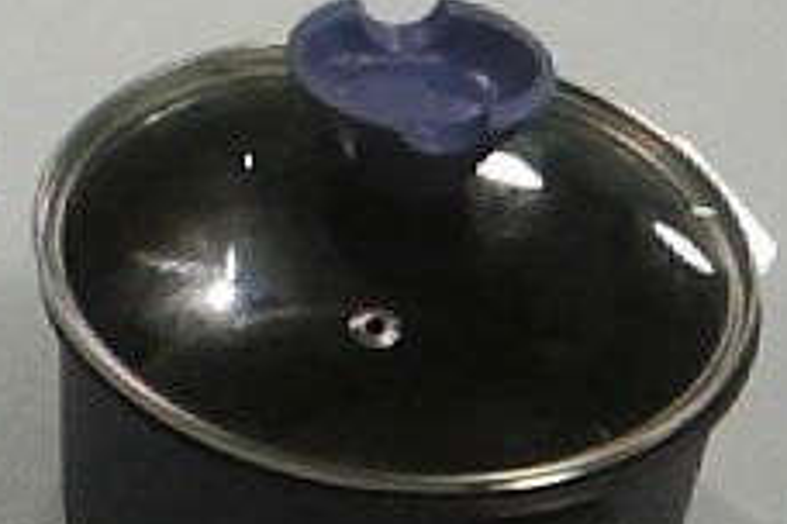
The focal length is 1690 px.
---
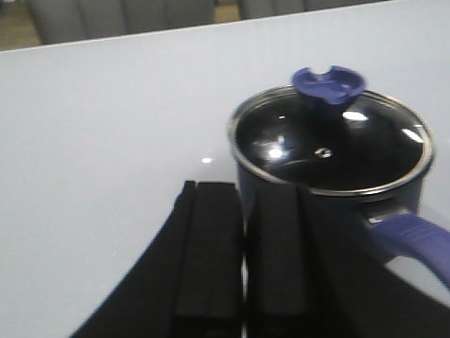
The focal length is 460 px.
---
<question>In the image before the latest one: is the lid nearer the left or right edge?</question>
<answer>left</answer>
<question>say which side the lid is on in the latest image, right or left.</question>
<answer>right</answer>
